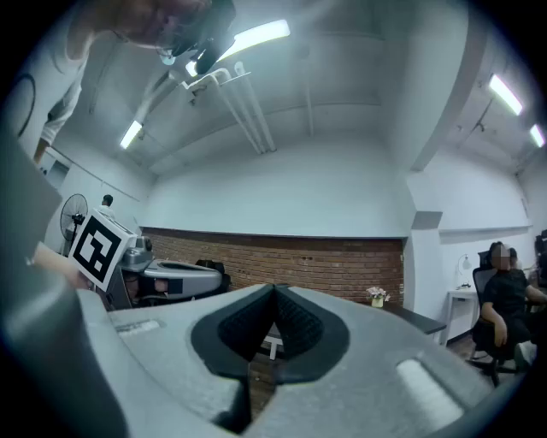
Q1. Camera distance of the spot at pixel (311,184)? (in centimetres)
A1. About 157.4 centimetres

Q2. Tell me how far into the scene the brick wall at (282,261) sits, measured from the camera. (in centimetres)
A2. About 146.8 centimetres

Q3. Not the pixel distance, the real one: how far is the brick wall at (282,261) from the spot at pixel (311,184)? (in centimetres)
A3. About 101.5 centimetres

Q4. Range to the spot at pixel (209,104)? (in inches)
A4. About 61.7 inches

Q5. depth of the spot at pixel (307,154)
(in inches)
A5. About 70.0 inches

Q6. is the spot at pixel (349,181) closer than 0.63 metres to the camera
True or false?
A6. False

